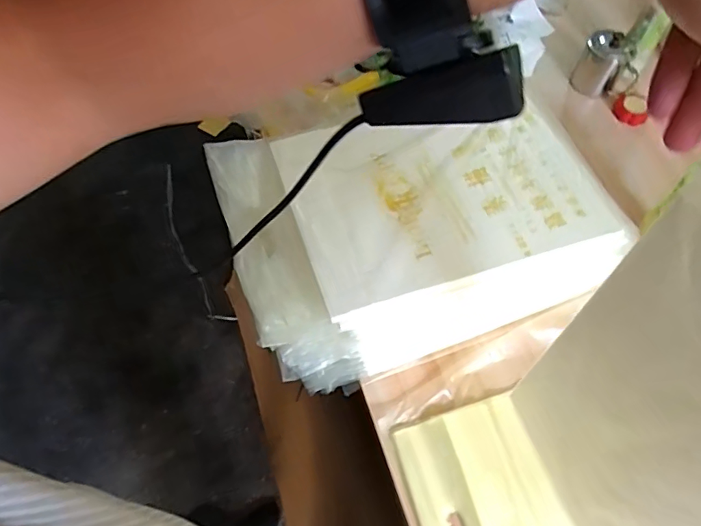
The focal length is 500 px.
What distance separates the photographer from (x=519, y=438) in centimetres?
65.9

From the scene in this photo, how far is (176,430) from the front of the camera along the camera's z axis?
141.4cm

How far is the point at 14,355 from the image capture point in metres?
1.473

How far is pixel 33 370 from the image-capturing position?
145.1 cm

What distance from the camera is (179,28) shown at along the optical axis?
0.667 ft

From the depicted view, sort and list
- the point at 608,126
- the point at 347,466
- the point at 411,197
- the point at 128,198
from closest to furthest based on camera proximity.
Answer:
the point at 411,197, the point at 608,126, the point at 347,466, the point at 128,198

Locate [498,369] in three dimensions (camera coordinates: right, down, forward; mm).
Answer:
(207, 149, 701)

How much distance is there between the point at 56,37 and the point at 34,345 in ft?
5.134

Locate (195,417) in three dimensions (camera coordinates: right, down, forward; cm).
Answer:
(-44.5, 44.3, 143.2)

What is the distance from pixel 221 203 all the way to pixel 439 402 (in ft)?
1.269

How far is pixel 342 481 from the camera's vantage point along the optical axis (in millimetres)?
1365

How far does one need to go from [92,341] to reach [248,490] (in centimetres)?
65.0

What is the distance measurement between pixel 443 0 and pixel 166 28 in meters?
0.113

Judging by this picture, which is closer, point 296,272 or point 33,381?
point 296,272

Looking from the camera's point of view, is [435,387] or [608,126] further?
[608,126]

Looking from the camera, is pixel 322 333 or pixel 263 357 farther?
pixel 263 357

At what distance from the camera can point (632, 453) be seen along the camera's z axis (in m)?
0.369

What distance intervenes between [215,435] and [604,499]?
119.8 centimetres

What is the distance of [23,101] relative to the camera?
8.28 inches

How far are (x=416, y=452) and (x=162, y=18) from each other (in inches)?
22.74

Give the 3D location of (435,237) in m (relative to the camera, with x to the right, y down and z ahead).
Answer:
(0.099, -0.030, 0.578)

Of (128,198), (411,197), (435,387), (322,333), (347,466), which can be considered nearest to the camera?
(322,333)

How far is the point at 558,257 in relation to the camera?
60.8 cm
